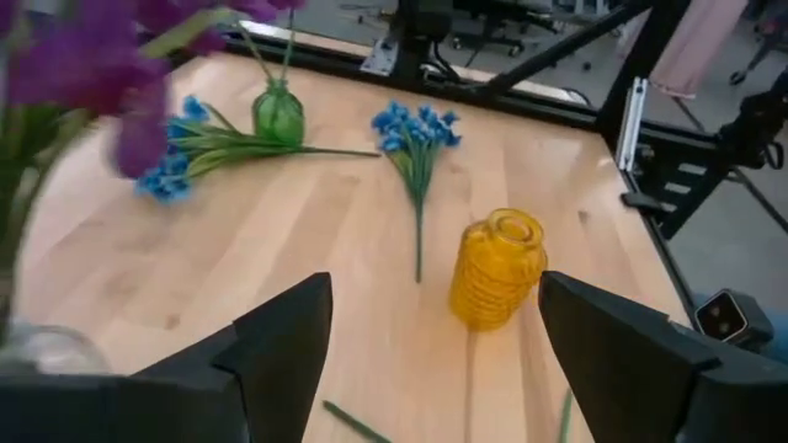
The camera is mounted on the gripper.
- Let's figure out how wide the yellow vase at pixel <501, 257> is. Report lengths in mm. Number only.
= 67
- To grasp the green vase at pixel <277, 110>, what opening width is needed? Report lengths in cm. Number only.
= 6.0
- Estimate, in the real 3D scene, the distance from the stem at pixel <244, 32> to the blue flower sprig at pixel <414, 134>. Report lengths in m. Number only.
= 0.455
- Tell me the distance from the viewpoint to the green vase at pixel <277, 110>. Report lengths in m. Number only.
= 0.493
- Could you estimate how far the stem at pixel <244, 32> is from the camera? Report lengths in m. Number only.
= 0.762
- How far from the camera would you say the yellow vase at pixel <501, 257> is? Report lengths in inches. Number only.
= 12.2
